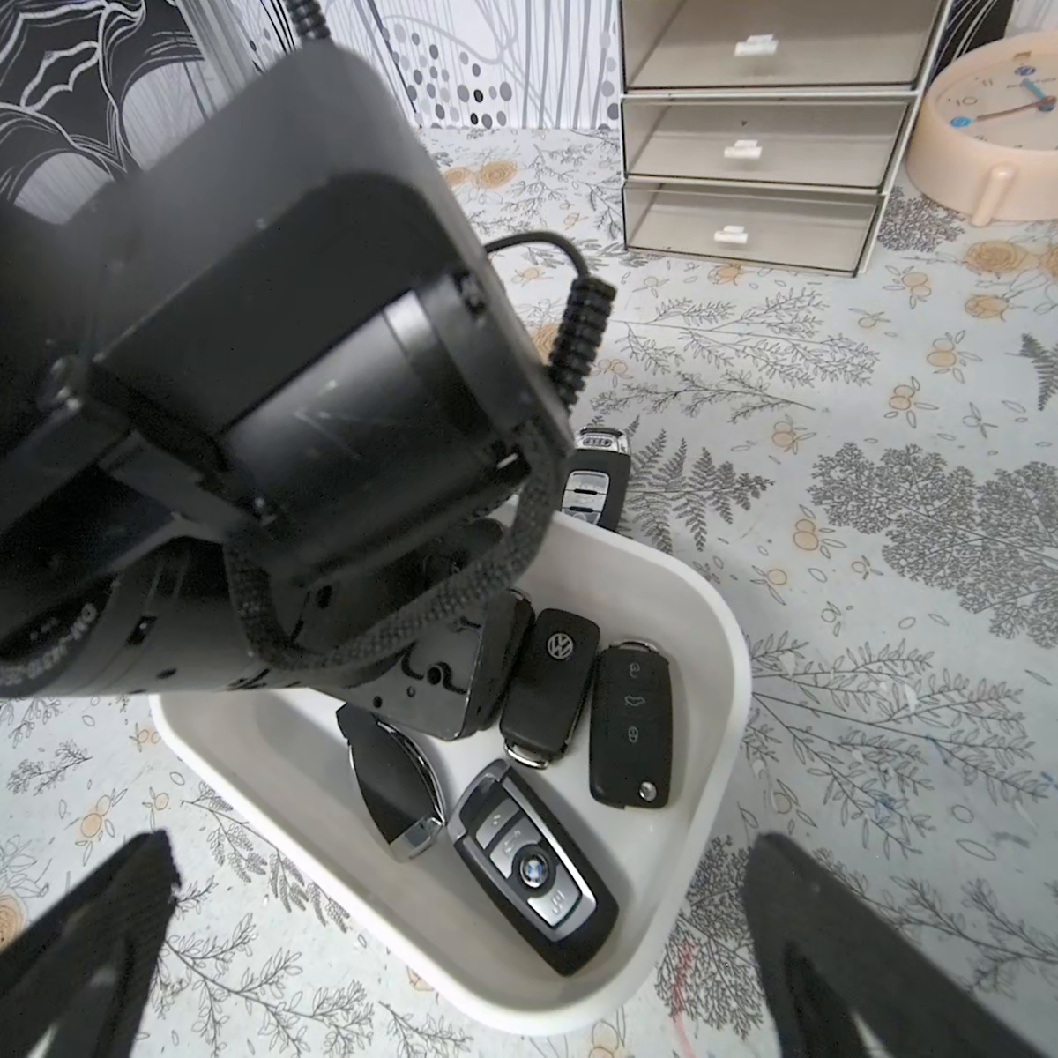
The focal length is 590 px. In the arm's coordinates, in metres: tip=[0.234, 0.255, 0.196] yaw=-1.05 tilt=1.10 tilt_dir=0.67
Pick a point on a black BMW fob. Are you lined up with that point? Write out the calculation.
Black BMW fob: at (533, 879)
Where the gripper would land if it went straight down: (576, 932)
Gap right in the image: about -0.014 m
Gap up in the image: about 0.017 m
Image right, in the arm's axes = (cos(yaw), sin(yaw)) = (cos(-1.05), sin(-1.05)) = (0.498, -0.867)
Image up, in the arm's axes = (-sin(yaw), cos(yaw)) = (0.867, 0.498)
Move = gap right * image right + gap up * image up = -0.014 * (0.498, -0.867) + 0.017 * (0.867, 0.498) = (0.008, 0.021) m
Target = tip + move = (0.234, 0.255) + (0.008, 0.021) = (0.242, 0.276) m
Length of the move = sqrt(0.008^2 + 0.021^2) = 0.022 m
Lined up (within 0.02 m)? 0.022 >= 0.02, so no
